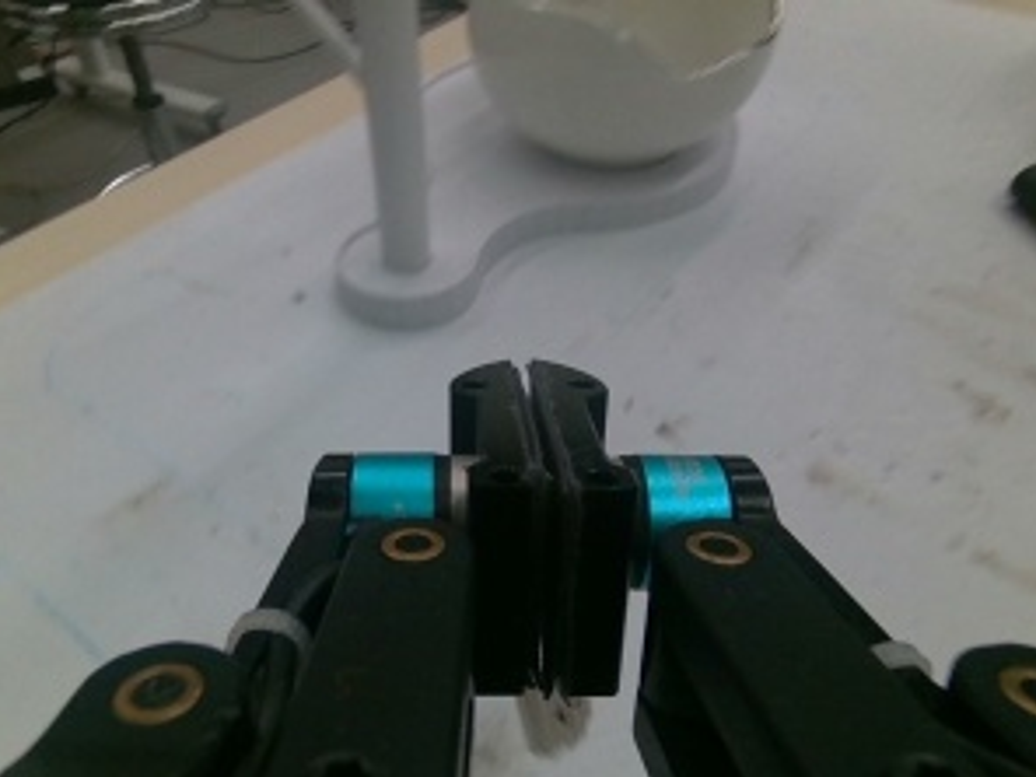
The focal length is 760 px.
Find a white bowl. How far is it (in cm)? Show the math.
Location: (617, 78)
Edge pixels: (484, 82), (757, 82)
Size in the image = 757 - 484 = 273 px
Actual size ~ 11.5 cm
Depth = focal length * actual size / size in the image = 760 * 11.5 / 273 = 32.0 cm
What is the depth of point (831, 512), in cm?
24.0
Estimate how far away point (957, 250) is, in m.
0.334
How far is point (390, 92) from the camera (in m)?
0.255
